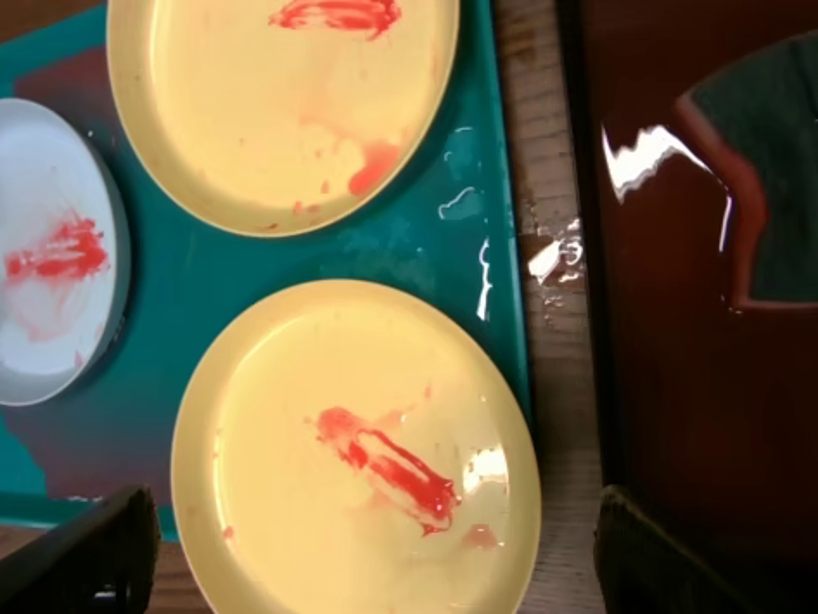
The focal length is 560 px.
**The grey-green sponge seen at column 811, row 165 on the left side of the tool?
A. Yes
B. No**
B. No

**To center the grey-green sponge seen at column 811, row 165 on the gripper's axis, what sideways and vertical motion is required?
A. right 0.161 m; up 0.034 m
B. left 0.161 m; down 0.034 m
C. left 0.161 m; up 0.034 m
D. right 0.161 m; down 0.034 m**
A. right 0.161 m; up 0.034 m

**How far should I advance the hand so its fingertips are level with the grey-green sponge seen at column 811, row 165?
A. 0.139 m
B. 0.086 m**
A. 0.139 m

